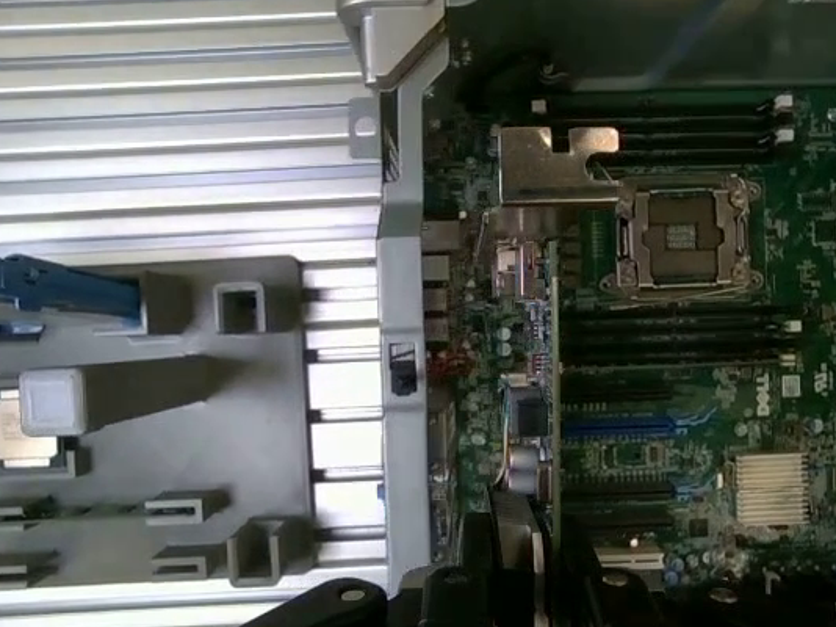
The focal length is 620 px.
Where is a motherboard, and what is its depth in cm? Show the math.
Pixel: (667, 329)
Edges: (662, 93), (677, 585)
Apparent size = √((677 − 662)² + (585 − 93)²) = 492 px
True size ≈ 30.3 cm
Depth = focal length × true size / apparent size = 620 × 30.3 / 492 = 38.2 cm
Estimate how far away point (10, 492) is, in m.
0.394
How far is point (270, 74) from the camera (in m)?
0.397
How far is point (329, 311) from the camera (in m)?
0.402
